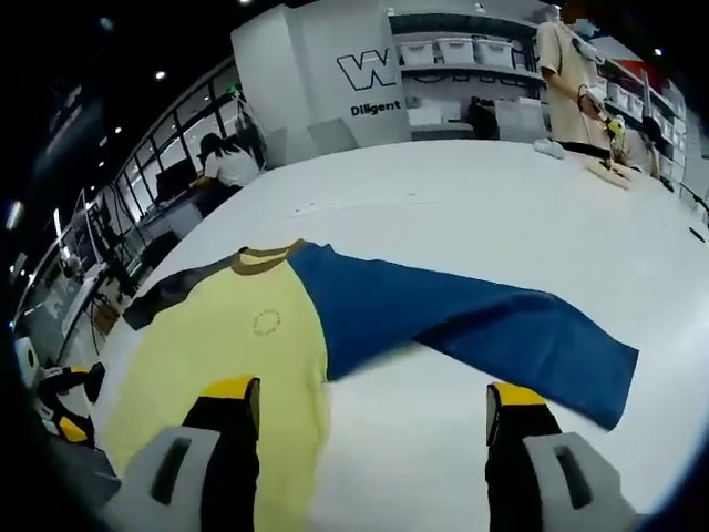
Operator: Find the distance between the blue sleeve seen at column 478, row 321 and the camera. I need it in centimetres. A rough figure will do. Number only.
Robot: 18
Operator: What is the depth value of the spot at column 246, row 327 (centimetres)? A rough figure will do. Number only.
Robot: 23
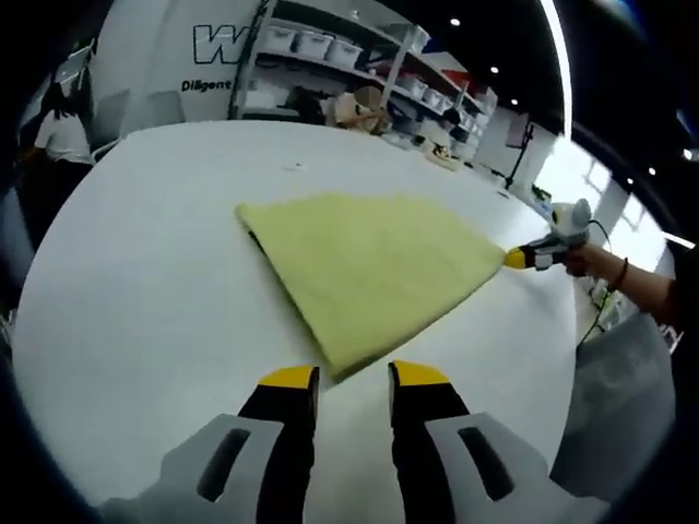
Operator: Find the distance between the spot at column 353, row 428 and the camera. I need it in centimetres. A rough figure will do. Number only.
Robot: 11
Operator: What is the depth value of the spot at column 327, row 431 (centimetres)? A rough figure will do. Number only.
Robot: 11
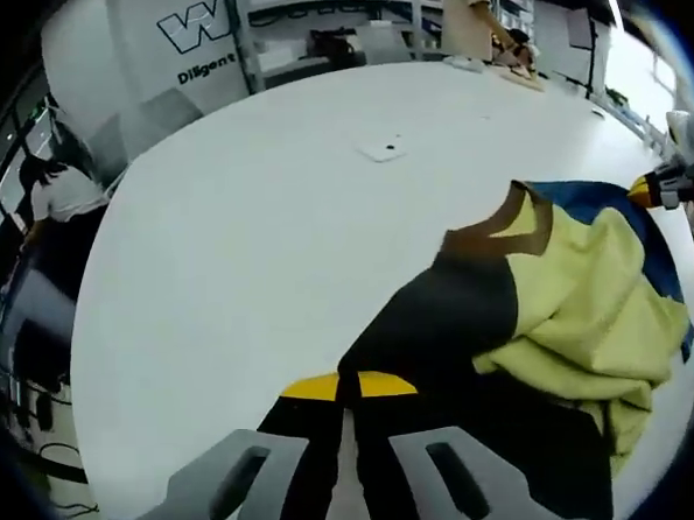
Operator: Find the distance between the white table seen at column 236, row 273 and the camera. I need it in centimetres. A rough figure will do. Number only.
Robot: 18
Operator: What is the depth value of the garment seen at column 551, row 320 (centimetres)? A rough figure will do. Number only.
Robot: 10
